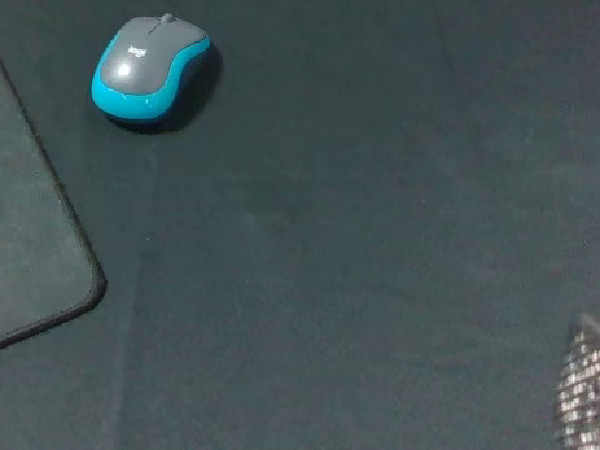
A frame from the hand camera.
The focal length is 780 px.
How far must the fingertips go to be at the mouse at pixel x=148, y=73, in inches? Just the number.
15.0
